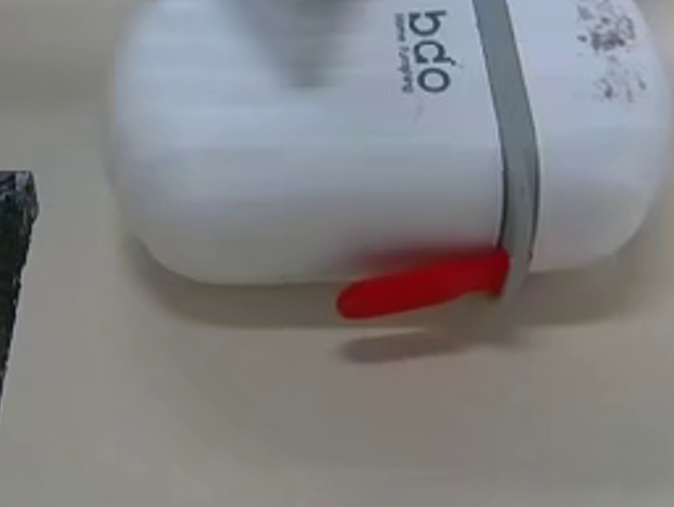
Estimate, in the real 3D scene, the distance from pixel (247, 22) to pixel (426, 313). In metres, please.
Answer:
Approx. 0.065 m.
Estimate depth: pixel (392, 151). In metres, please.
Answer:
Approx. 0.182 m.
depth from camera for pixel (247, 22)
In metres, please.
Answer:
Approx. 0.196 m.
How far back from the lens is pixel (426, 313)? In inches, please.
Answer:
Approx. 7.6 in.
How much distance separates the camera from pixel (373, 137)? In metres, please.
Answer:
Approx. 0.182 m.
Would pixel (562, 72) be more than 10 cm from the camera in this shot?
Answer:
Yes.
